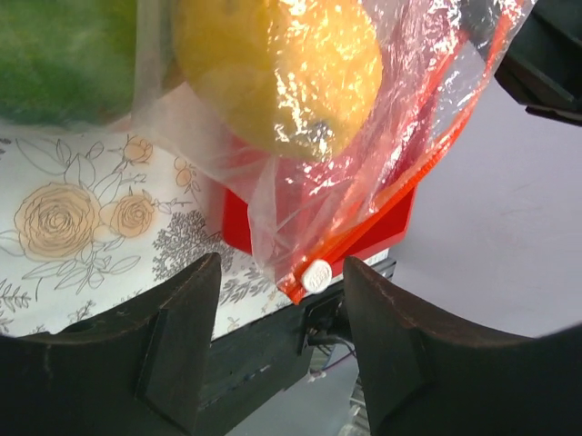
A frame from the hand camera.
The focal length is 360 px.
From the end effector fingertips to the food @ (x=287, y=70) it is 83mm.
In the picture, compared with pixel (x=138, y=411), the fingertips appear higher.
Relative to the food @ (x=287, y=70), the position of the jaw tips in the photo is lower.
